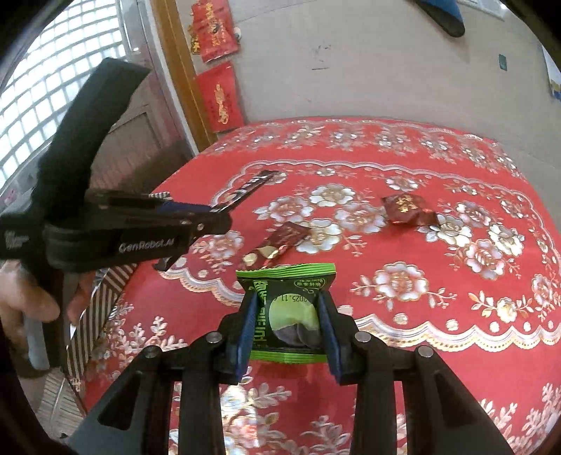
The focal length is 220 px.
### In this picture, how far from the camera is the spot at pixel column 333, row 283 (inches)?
Approx. 7.3 in.

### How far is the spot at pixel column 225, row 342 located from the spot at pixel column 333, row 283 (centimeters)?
Approx. 13.0 cm.

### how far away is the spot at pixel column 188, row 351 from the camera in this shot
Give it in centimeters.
Approx. 6.6 cm.

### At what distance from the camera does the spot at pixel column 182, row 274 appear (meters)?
Approx. 0.228 m.

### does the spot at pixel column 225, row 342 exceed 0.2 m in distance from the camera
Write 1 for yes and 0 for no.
0

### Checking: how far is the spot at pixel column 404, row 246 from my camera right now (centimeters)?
Approx. 19.7 cm.

